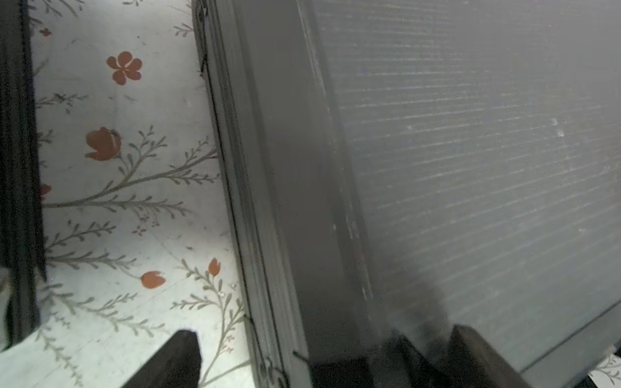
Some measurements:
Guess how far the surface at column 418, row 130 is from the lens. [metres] ~0.104 metres
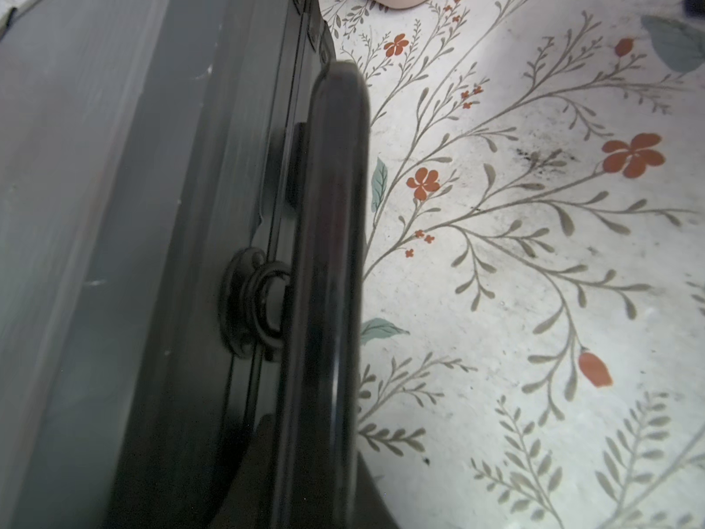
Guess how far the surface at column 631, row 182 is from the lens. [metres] ~0.125 metres
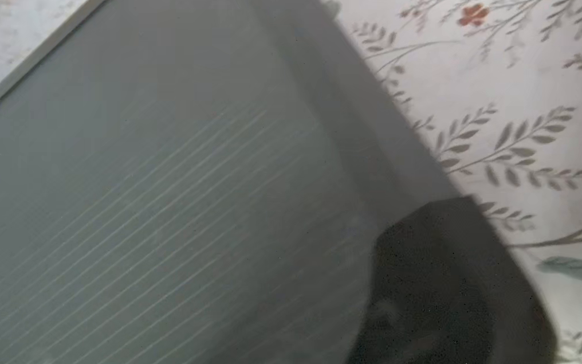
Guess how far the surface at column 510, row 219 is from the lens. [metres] ~0.173 metres
